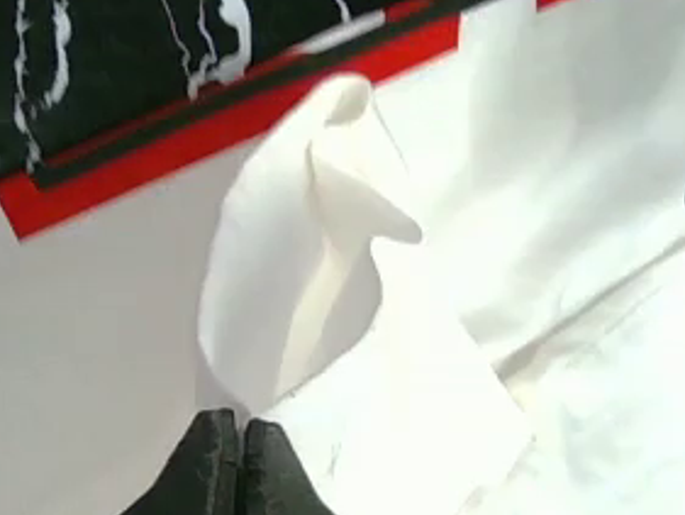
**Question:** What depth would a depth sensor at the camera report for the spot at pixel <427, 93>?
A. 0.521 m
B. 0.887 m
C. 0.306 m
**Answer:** C.

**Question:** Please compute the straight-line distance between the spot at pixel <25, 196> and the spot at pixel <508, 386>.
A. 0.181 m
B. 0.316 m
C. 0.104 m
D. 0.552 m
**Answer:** A.

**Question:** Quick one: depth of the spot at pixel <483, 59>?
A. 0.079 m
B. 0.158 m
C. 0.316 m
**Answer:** C.

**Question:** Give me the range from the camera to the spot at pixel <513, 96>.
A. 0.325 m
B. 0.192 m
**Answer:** A.

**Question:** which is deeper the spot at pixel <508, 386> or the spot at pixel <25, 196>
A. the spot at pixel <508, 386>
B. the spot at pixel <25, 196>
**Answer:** A.

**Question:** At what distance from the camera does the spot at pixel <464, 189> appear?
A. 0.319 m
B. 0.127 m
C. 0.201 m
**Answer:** A.

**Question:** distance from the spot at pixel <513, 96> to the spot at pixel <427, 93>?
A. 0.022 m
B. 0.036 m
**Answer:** B.

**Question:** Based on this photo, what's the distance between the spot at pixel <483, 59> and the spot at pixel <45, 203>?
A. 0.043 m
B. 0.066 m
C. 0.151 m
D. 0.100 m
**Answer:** C.

